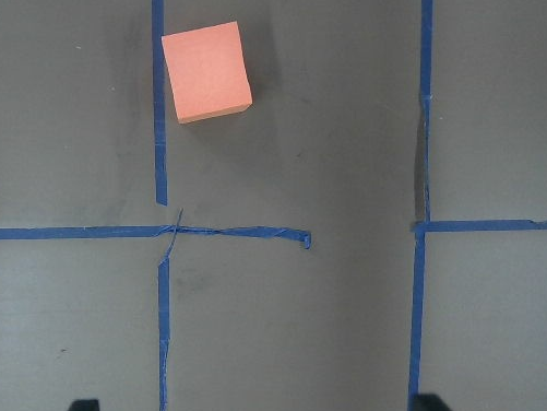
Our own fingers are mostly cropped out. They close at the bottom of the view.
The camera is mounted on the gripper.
Query: What's the straight-line gap from fingertip to the orange block at x=206, y=71 (cm)? Roughly is fine. Reply in plain English.
Result: 29 cm.
